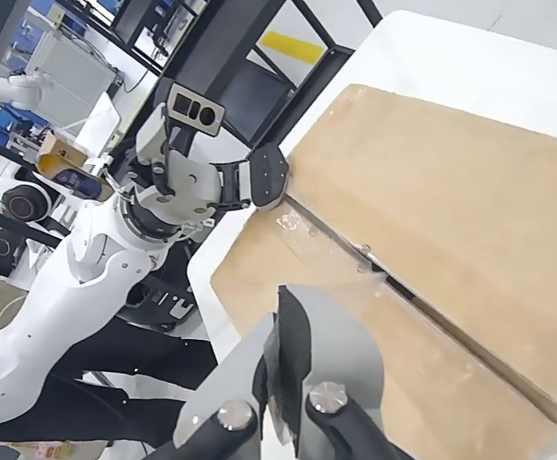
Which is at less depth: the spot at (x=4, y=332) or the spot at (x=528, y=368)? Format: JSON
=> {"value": "spot at (x=528, y=368)"}
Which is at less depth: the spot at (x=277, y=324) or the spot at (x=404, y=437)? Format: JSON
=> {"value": "spot at (x=277, y=324)"}
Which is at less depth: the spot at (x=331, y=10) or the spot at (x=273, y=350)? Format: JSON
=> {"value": "spot at (x=273, y=350)"}
